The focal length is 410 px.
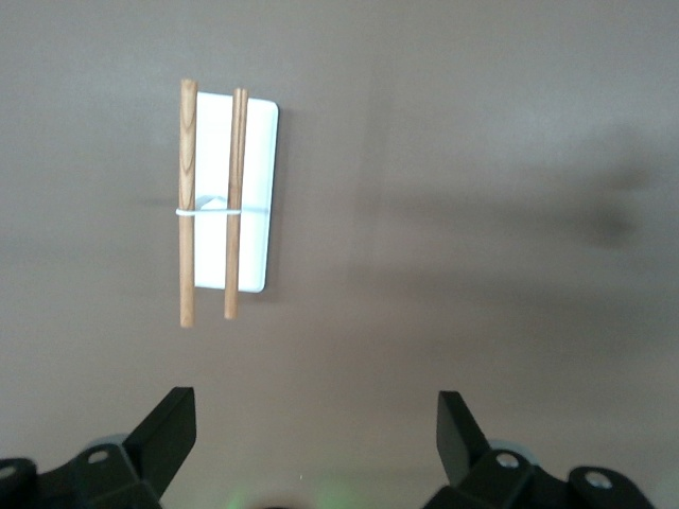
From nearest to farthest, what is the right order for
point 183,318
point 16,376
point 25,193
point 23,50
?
point 183,318 < point 23,50 < point 25,193 < point 16,376

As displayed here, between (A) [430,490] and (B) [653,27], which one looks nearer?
(B) [653,27]

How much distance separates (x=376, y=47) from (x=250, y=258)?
0.299 meters

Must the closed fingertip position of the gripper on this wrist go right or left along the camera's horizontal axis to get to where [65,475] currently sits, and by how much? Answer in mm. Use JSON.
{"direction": "left", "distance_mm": 60}

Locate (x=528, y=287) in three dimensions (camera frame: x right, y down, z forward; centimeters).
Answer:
(25.8, 4.0, 56.8)

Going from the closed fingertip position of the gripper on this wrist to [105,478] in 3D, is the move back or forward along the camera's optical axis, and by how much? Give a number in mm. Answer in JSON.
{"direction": "back", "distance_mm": 66}

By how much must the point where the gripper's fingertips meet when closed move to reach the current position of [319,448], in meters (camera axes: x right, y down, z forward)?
(-0.024, 0.224, 0.456)

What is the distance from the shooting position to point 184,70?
1.564ft

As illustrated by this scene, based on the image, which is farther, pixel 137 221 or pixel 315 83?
pixel 137 221

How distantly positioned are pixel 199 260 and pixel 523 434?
54.4 centimetres

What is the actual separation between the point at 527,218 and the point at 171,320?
49.8 cm

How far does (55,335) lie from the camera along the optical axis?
0.555 metres

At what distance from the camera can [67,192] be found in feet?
1.662

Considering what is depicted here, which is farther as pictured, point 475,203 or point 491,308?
point 491,308

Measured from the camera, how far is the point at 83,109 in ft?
1.583

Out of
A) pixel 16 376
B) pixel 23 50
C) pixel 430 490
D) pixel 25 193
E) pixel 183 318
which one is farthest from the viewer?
pixel 430 490

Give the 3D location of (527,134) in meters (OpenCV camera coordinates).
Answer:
(0.232, -0.157, 0.514)

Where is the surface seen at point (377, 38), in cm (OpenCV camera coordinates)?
(4.0, -25.7, 47.7)

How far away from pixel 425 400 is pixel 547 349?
0.192 meters

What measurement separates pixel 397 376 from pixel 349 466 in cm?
16.8

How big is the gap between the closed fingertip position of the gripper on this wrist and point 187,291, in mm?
290

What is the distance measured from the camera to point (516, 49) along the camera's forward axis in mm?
487

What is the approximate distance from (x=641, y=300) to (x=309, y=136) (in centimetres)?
51.7

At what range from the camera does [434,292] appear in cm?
56.3

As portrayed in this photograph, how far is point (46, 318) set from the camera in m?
0.548

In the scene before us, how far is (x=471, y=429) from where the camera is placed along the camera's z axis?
12.2 cm

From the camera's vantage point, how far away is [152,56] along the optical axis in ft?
1.546
